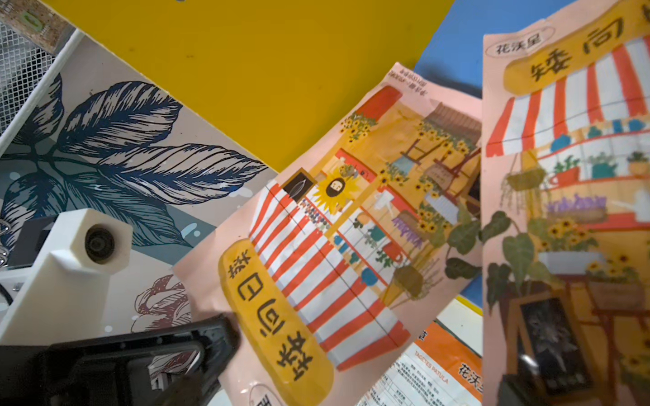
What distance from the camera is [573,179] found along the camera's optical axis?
102mm

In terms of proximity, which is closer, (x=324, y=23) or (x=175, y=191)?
(x=324, y=23)

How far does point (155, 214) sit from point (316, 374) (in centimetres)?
45.5

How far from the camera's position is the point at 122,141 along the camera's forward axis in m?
0.443

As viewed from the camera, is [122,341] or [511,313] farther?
[122,341]

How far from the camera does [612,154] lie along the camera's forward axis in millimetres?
97

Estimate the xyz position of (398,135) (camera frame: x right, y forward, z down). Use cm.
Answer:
(4.0, 16.2, -3.3)

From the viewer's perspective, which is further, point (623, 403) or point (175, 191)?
point (175, 191)

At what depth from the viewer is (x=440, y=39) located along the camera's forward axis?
0.209 metres

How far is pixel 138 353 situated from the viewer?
0.135m

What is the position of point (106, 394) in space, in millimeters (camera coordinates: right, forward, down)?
(-95, 136, 78)

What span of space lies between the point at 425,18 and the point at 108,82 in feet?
1.330

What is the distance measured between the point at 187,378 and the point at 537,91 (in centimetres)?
16.8

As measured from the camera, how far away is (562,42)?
0.132 metres

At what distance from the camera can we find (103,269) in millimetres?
181

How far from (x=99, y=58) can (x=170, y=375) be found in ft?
1.245

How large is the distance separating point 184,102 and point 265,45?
4.8cm

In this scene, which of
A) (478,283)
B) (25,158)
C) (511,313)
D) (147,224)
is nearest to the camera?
(511,313)

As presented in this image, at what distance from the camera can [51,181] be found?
41.9cm

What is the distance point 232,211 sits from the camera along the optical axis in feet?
1.789

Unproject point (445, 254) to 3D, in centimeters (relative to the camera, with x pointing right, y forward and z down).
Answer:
(5.1, 12.4, 2.0)

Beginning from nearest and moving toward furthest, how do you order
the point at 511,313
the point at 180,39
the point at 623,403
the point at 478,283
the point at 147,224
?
the point at 623,403 → the point at 511,313 → the point at 478,283 → the point at 180,39 → the point at 147,224

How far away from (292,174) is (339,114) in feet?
0.163
